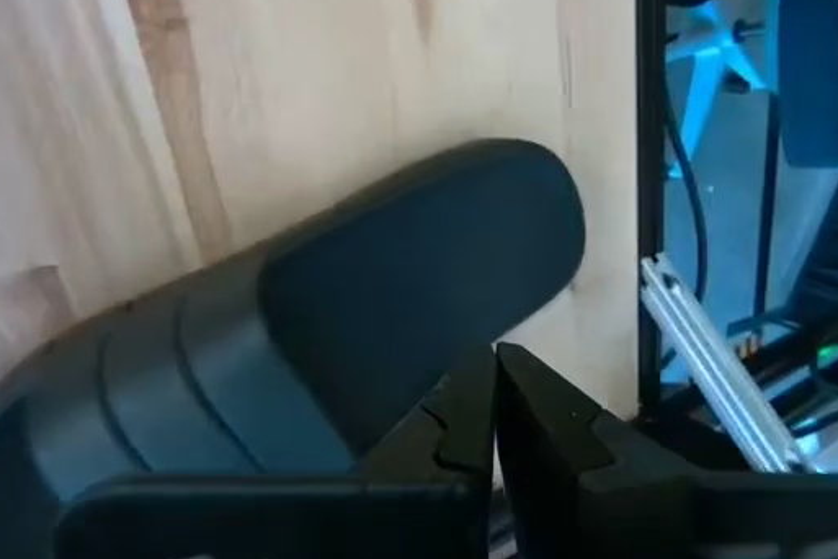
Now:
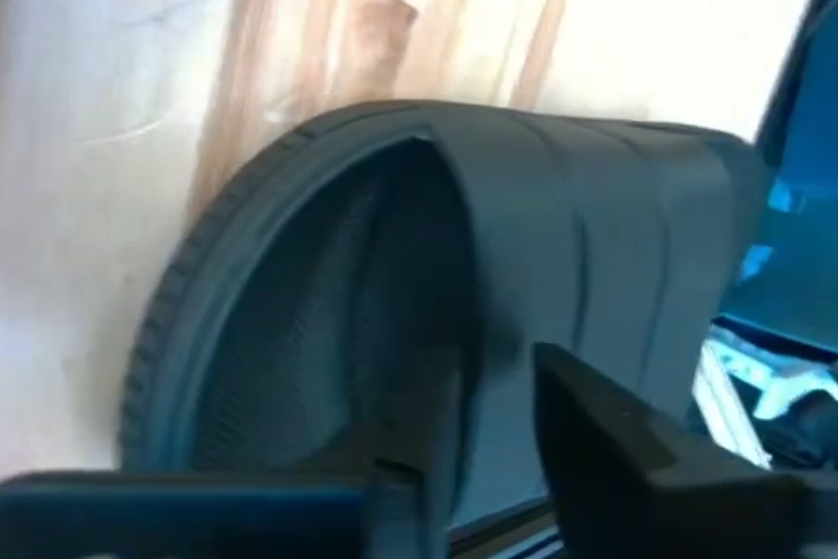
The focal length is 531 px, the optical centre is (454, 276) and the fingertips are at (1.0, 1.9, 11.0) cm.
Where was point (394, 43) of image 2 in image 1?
[53, 294]
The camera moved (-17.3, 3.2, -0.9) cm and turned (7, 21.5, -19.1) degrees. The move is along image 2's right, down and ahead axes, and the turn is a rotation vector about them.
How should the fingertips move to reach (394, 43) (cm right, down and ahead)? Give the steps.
In image 1: (53, 294)
Lens distortion: small
Without the rotation = (53, 294) rotated by (-7, -21.5, 19.1) degrees = (-389, 139)
Shift in x = -389 - 394 = -783 px
Pixels from centre = -389 - 454 = -843 px
Depth = (focal length * move right - pixels from centre * move ahead) / shift = (531 * (-17.3) - (-843) * (-0.9)) / (-783) = (-9186.3 - 758.7) / (-783) = -9945 / (-783) = 12.7 cm
Right of the camera = (x - centre x) * depth / focal length = (394 - 454) * 12.7 / 531 = -1.4 cm
Down from the camera = (y - centre y) * depth / focal length = (43 - 276) * 12.7 / 531 = -5.6 cm
From the fingertips = (right, down, depth) - fingertips = (-1.4, -5.6, 12.7) - (1.0, 1.9, 11.0) = (-2.4, -7.5, 1.7) cm
Would the fingertips close on that exact spot? no
